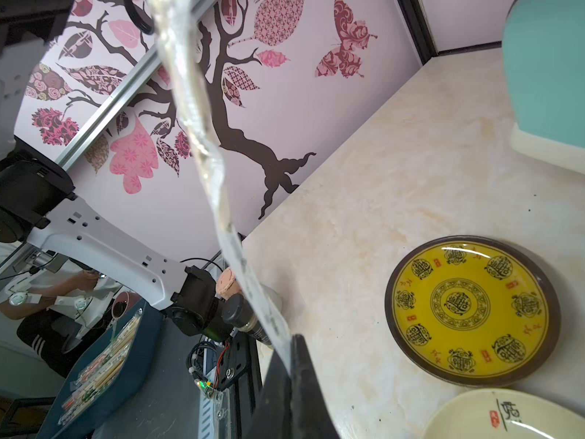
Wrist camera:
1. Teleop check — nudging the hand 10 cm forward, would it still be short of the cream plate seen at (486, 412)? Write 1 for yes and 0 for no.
0
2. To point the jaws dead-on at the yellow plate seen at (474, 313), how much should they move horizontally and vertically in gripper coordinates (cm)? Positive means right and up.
+18.6, -11.1
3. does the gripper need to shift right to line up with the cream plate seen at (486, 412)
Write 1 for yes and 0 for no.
1
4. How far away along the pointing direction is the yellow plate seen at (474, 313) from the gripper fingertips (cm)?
12.0
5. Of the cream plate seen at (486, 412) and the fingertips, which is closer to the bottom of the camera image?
the cream plate seen at (486, 412)
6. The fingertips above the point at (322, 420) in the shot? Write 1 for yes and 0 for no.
1
